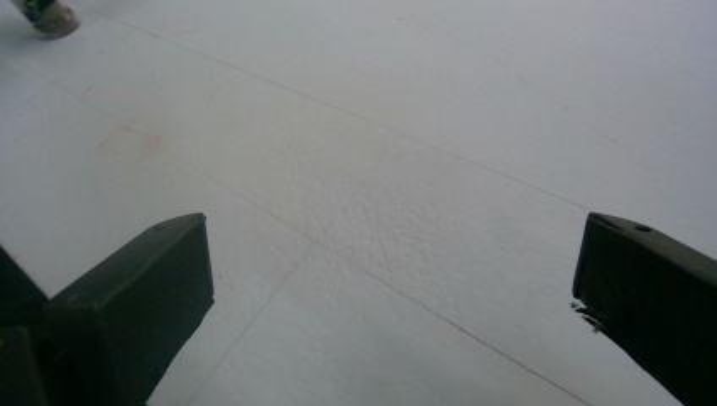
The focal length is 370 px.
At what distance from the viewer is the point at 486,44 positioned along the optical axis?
28.6 cm

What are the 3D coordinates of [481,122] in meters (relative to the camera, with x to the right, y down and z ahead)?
(0.081, -0.053, 0.243)

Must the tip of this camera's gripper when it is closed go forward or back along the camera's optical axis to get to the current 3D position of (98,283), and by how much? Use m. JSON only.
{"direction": "back", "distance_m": 0.052}

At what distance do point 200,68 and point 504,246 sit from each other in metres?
0.279

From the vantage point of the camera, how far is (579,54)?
0.268 m

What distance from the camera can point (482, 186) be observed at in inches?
8.47

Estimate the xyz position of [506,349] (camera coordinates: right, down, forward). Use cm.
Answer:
(6.8, 6.7, 16.6)

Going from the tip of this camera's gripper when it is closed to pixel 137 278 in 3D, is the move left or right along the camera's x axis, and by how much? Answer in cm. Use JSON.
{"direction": "left", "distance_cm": 4.6}

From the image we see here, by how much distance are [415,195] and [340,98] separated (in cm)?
10.1

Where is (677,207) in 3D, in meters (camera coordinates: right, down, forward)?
(0.170, 0.002, 0.195)

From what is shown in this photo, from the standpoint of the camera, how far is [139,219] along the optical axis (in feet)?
0.761

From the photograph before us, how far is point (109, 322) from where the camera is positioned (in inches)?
2.20

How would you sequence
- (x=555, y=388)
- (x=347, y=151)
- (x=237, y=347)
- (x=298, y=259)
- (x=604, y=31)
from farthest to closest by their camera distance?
(x=604, y=31)
(x=347, y=151)
(x=298, y=259)
(x=237, y=347)
(x=555, y=388)

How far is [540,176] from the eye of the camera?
215 millimetres

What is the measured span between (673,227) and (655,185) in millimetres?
27

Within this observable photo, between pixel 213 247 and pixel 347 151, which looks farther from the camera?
pixel 347 151

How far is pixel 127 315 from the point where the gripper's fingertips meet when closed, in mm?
71

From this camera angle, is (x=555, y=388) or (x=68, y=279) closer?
(x=555, y=388)

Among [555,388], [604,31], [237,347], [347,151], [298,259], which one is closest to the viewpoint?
[555,388]

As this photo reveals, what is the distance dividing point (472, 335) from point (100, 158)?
27.6 cm

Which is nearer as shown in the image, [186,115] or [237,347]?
[237,347]

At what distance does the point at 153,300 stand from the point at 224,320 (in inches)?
5.27

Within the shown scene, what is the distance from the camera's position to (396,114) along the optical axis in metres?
0.255

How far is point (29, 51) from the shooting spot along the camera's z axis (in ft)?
1.176

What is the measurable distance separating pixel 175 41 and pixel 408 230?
29.3cm

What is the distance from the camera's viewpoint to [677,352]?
0.067 metres

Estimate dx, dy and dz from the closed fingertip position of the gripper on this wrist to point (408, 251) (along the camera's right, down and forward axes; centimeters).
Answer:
(1.8, 2.0, 8.6)
